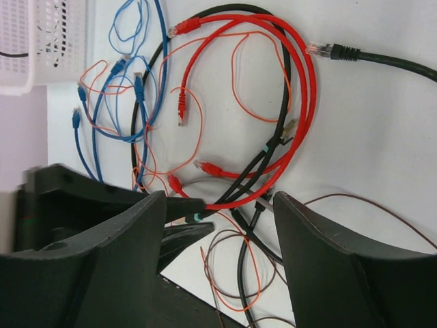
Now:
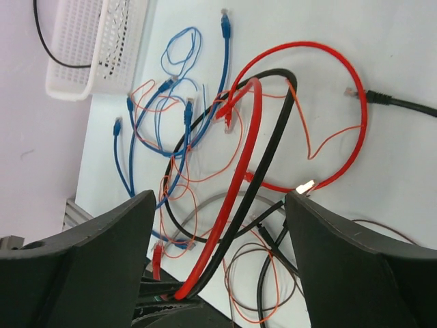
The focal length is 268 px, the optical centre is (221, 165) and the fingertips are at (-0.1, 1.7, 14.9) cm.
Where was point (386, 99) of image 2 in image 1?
[353, 53]
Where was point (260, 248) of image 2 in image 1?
[235, 234]
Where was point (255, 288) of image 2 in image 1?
[235, 275]
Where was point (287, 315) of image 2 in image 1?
[270, 300]
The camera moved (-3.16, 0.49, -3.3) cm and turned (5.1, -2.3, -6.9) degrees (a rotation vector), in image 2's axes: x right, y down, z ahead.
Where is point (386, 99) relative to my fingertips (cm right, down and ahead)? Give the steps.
Same point in image 1: (353, 53)
Lens distortion: small
Without the rotation = (353, 53) rotated by (-5.1, 2.3, 6.9) degrees = (373, 95)
Shift in x = 373 - 386 = -13 px
Pixels from centre = 373 - 221 = 152 px
Depth = (focal length * move right - pixels from centre * move ahead) / shift = (268 * (-3.16) - 152 * (-3.3)) / (-13) = (-846.88 - (-501.6)) / (-13) = -345.28 / (-13) = 26.6 cm
Right of the camera: about 16.6 cm
Down from the camera: about -6.6 cm
From the fingertips = (right, down, depth) - fingertips = (16.6, -6.6, 26.6) - (-0.1, 1.7, 14.9) = (16.7, -8.3, 11.7) cm
Between the fingers? no
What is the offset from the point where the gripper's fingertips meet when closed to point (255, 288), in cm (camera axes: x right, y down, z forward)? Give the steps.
Same point in image 1: (235, 275)
Lens distortion: small
Without the rotation = (235, 275) rotated by (-5.1, 2.3, 6.9) degrees = (231, 306)
Shift in x = 231 - 255 = -24 px
Pixels from centre = 231 - 221 = 10 px
Depth = (focal length * move right - pixels from centre * move ahead) / shift = (268 * (-3.16) - 10 * (-3.3)) / (-24) = (-846.88 - (-33)) / (-24) = -813.88 / (-24) = 33.9 cm
Right of the camera = (x - centre x) * depth / focal length = (255 - 221) * 33.9 / 268 = 4.3 cm
Down from the camera = (y - centre y) * depth / focal length = (288 - 165) * 33.9 / 268 = 15.6 cm
From the fingertips = (right, down, depth) - fingertips = (4.3, 15.6, 33.9) - (-0.1, 1.7, 14.9) = (4.4, 13.9, 19.0) cm
Between the fingers? no
